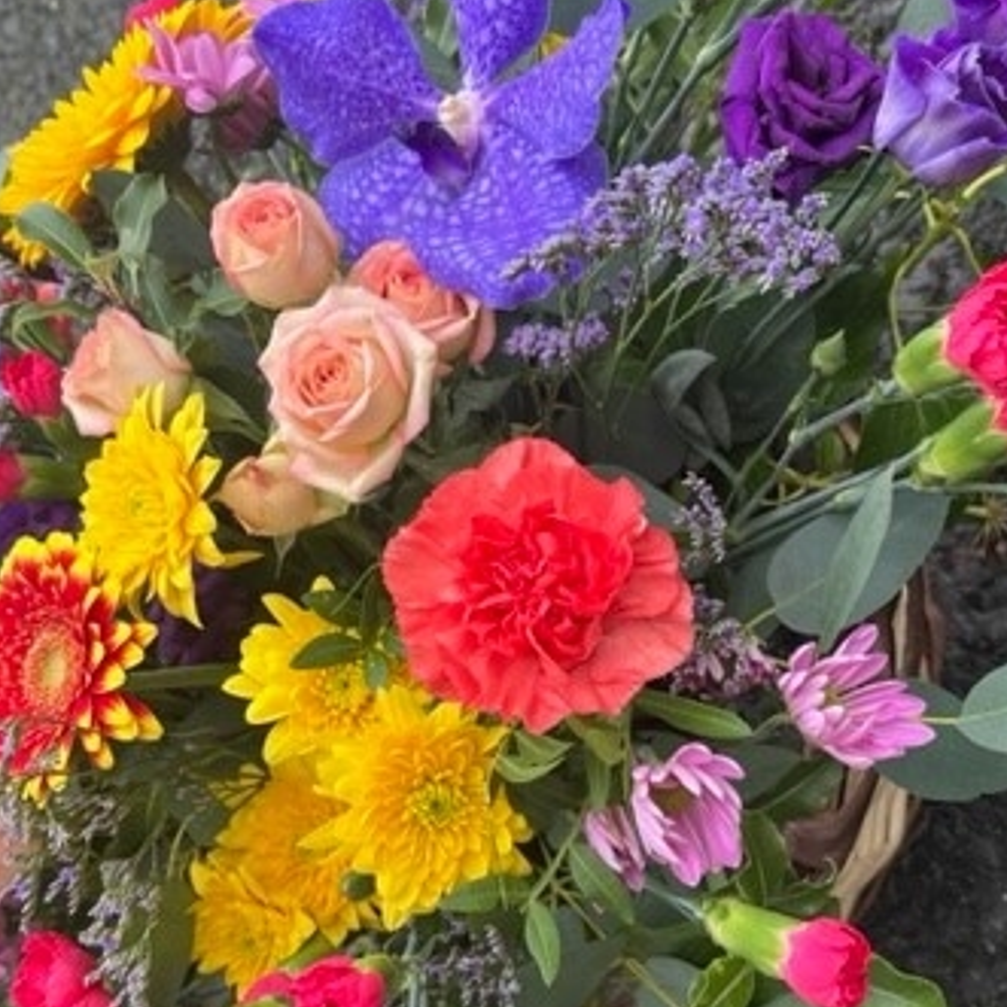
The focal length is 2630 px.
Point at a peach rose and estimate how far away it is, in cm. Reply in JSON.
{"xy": [348, 390], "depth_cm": 62.0}
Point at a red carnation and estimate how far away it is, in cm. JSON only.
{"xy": [536, 588], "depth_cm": 60.0}
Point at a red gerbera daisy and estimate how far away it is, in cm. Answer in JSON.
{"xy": [47, 667], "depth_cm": 65.8}
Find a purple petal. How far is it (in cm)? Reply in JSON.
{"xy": [463, 214], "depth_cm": 68.1}
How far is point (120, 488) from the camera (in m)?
0.654
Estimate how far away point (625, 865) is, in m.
0.677
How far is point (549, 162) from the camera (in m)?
0.670
